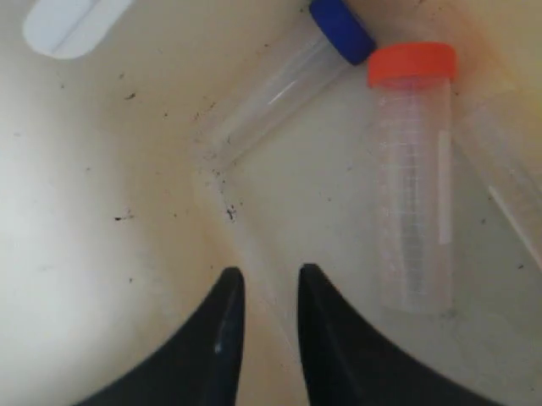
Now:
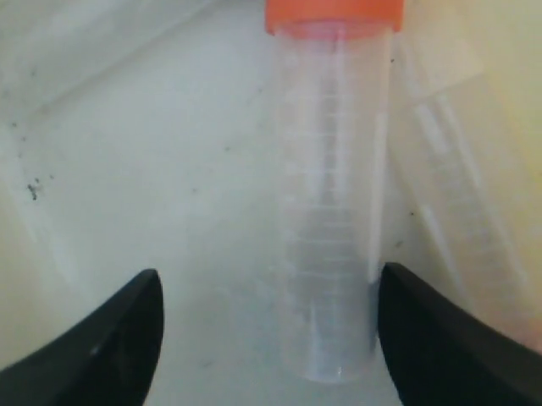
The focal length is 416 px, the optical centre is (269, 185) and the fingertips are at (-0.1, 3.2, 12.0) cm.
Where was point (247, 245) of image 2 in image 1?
[368, 232]
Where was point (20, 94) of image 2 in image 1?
[221, 154]
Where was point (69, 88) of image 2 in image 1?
[249, 146]
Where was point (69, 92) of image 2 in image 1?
[249, 149]
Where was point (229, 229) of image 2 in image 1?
[354, 223]
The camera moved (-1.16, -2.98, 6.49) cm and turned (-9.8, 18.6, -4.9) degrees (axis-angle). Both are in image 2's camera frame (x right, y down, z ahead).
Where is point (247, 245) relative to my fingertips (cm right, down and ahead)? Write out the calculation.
Same point in image 1: (368, 232)
Lens distortion: small
With the camera's turn undone = (368, 232) rotated by (9.8, -18.6, 4.9) degrees = (230, 162)
Shift in y = 162 - 245 = -83 px
Pixels from centre = 162 - 185 = -23 px
Depth = (focal length * move down - pixels from centre * move ahead) / shift = (416 * (-2.98) - (-23) * 6.49) / (-83) = (-1239.68 - (-149.27)) / (-83) = -1090.41 / (-83) = 13.1 cm
Right of the camera = (x - centre x) * depth / focal length = (247 - 269) * 13.1 / 416 = -0.7 cm
Down from the camera = (y - centre y) * depth / focal length = (245 - 185) * 13.1 / 416 = 1.9 cm
Offset = (right, down, depth) - fingertips = (-0.7, 1.9, 13.1) - (-0.1, 3.2, 12.0) = (-0.6, -1.3, 1.1) cm
Is that point where the fingertips would close? maybe
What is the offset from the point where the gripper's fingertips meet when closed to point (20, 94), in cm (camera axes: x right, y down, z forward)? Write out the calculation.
Same point in image 1: (221, 154)
Lens distortion: small
With the camera's turn undone = (221, 154) rotated by (9.8, -18.6, 4.9) degrees = (76, 63)
Shift in x = 76 - 20 = 56 px
Pixels from centre = 76 - 269 = -193 px
Depth = (focal length * move right - pixels from centre * move ahead) / shift = (416 * (-1.16) - (-193) * 6.49) / 56 = (-482.56 - (-1252.57)) / 56 = 770.01 / 56 = 13.8 cm
Right of the camera = (x - centre x) * depth / focal length = (20 - 269) * 13.8 / 416 = -8.3 cm
Down from the camera = (y - centre y) * depth / focal length = (94 - 185) * 13.8 / 416 = -3.0 cm
Offset = (right, down, depth) - fingertips = (-8.3, -3.0, 13.8) - (-0.1, 3.2, 12.0) = (-8.2, -6.2, 1.8) cm
Is that point where the fingertips would close? no
